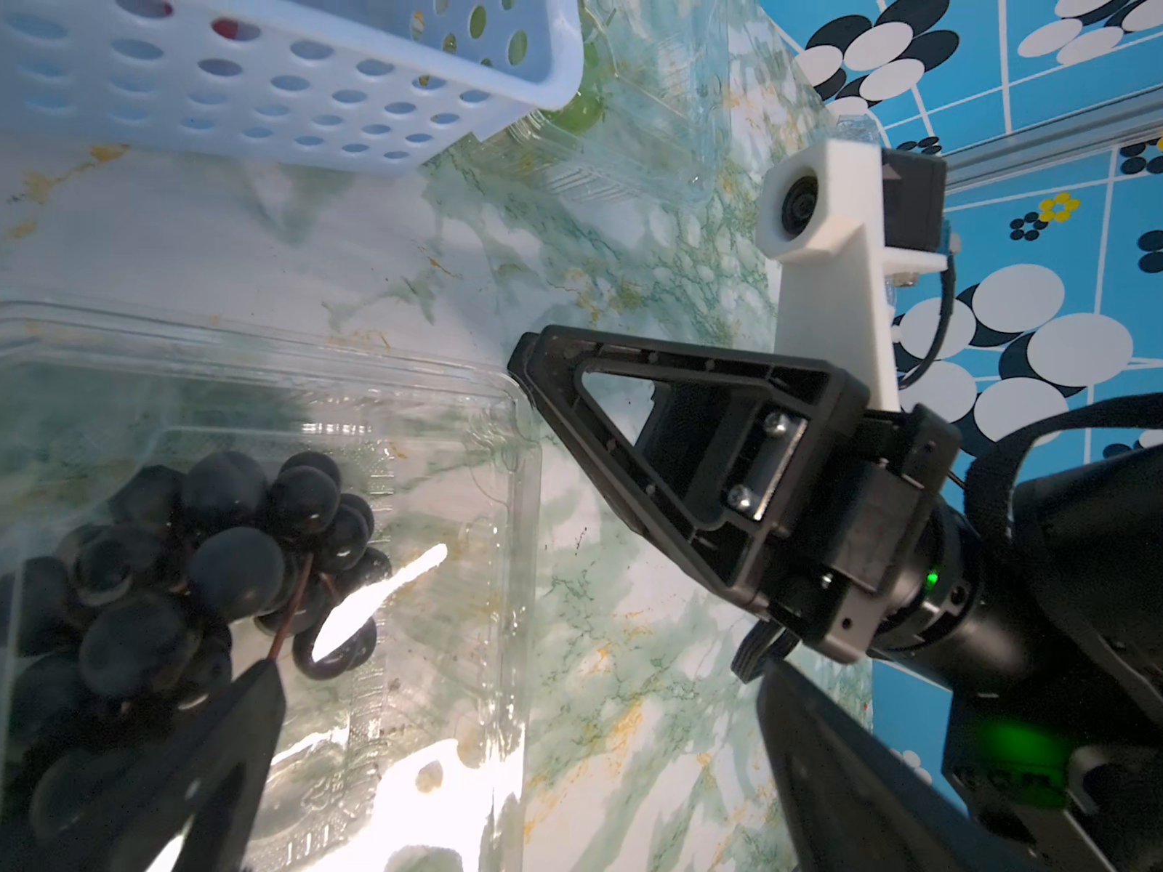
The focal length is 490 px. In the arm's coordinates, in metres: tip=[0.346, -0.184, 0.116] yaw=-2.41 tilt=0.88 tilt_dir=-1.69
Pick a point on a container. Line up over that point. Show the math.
Container: pixel (29, 401)
Where the gripper would land: (313, 580)
Gap right in the image ≈ -0.073 m
Gap up in the image ≈ 0.055 m
Image right, in the arm's axes = (cos(yaw), sin(yaw)) = (cos(-2.41), sin(-2.41)) = (-0.744, -0.668)
Image up, in the arm's axes = (-sin(yaw), cos(yaw)) = (0.668, -0.744)
Move = gap right × image right + gap up × image up = -0.073 × (-0.744, -0.668) + 0.055 × (0.668, -0.744) = (0.091, 0.008) m
Target = tip + move = (0.346, -0.184) + (0.091, 0.008) = (0.437, -0.176) m
Length of the move = √(0.091² + 0.008²) = 0.091 m
Already lined up (within 0.02 m)? 0.091 ≥ 0.02, so no
